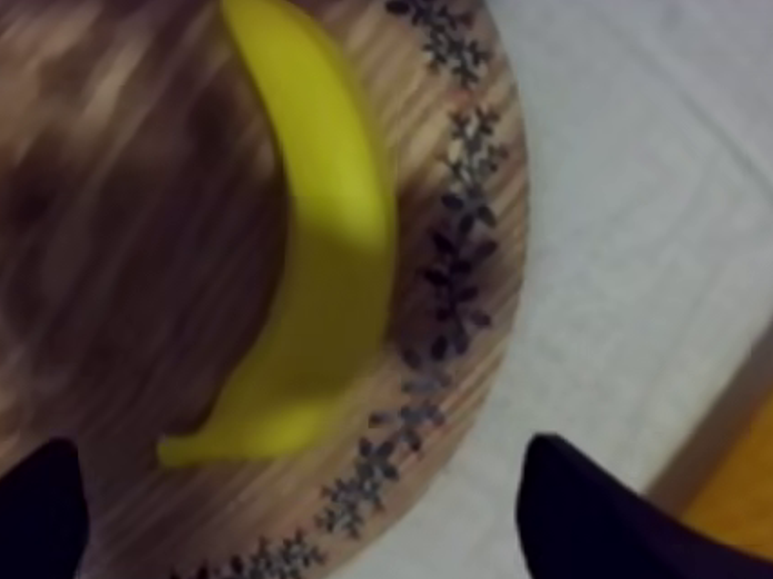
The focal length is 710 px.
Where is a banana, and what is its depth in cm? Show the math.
Position in the image: (278, 407)
Edges: (262, 459), (322, 29)
Size in the image = √((322 - 262)² + (459 - 29)²) = 434 px
True size ≈ 12.7 cm
Distance from the camera = focal length · true size / size in the image = 710 · 12.7 / 434 = 20.8 cm
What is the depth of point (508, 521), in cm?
25.9
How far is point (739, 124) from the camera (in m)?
0.234
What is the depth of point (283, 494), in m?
0.230
